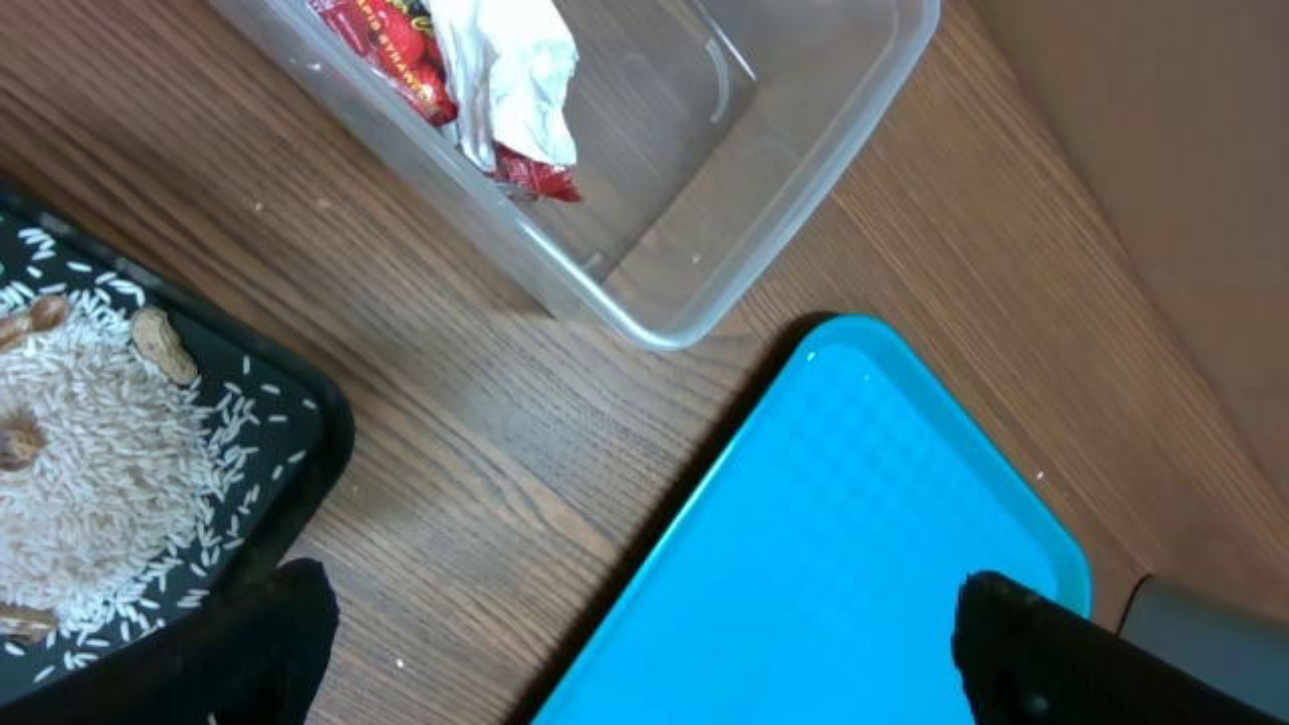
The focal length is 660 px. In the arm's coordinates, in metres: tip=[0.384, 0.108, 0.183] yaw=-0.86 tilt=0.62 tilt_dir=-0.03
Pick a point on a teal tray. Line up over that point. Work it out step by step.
Teal tray: at (780, 617)
Where the gripper would land: (440, 441)
Gap right in the image ≈ 0.171 m
Gap up in the image ≈ -0.100 m
Image right, in the arm's axes = (cos(yaw), sin(yaw)) = (cos(-0.86), sin(-0.86)) = (0.652, -0.758)
Image up, in the arm's axes = (-sin(yaw), cos(yaw)) = (0.758, 0.652)
Move = gap right × image right + gap up × image up = 0.171 × (0.652, -0.758) + (-0.100) × (0.758, 0.652) = (0.036, -0.195) m
New position = tip + move = (0.384, 0.108) + (0.036, -0.195) = (0.420, -0.087) m
Distance to move = √(0.036² + (-0.195)²) = 0.198 m
Lined up to begin with (within 0.02 m)? 0.198 ≥ 0.02, so no
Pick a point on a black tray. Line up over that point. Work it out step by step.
Black tray: at (222, 343)
Where the gripper would land: (440, 441)
Gap right in the image ≈ -0.075 m
Gap up in the image ≈ 0.039 m
Image right, in the arm's axes = (cos(yaw), sin(yaw)) = (cos(-0.86), sin(-0.86)) = (0.652, -0.758)
Image up, in the arm's axes = (-sin(yaw), cos(yaw)) = (0.758, 0.652)
Move = gap right × image right + gap up × image up = -0.075 × (0.652, -0.758) + 0.039 × (0.758, 0.652) = (-0.019, 0.082) m
New position = tip + move = (0.384, 0.108) + (-0.019, 0.082) = (0.365, 0.190) m
Distance to move = √((-0.019)² + 0.082²) = 0.084 m
Lined up to begin with (within 0.02 m)? 0.084 ≥ 0.02, so no
